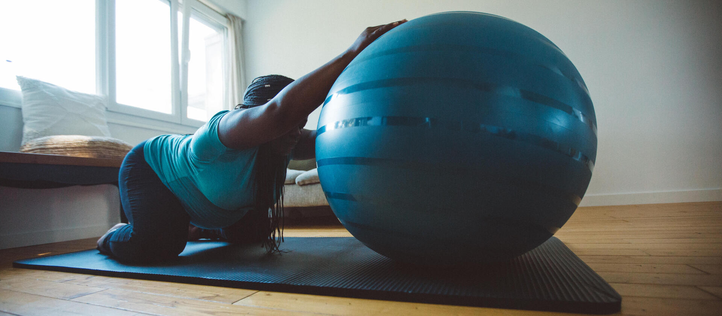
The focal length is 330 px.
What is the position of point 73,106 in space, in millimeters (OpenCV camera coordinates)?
(-2206, -393, 2539)

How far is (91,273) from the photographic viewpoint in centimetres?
117

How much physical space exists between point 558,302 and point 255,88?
104 centimetres

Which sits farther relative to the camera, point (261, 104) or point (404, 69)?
point (261, 104)

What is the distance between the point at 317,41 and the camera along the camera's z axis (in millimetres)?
4594

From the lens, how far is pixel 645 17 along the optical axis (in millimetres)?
3191

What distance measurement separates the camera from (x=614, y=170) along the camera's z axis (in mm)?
3254

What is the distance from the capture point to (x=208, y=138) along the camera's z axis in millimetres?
1030

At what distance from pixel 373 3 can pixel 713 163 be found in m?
3.85

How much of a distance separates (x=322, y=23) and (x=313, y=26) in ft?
0.49

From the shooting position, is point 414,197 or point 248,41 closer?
point 414,197

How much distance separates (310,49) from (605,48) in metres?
3.44

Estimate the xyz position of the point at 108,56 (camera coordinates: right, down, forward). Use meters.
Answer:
(-2.36, -0.95, 3.11)

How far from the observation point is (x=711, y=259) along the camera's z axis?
3.28 ft

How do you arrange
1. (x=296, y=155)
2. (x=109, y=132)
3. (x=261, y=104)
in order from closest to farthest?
(x=261, y=104) → (x=296, y=155) → (x=109, y=132)

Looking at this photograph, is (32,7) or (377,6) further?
(377,6)

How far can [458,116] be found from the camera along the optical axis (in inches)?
26.5

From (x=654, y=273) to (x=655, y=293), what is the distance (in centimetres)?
21

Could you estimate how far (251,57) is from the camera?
199 inches

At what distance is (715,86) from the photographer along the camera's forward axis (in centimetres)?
299

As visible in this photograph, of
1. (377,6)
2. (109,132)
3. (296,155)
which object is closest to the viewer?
(296,155)

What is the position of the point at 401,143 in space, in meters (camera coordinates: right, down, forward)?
(0.09, -0.03, 0.70)

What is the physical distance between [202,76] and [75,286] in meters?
4.00
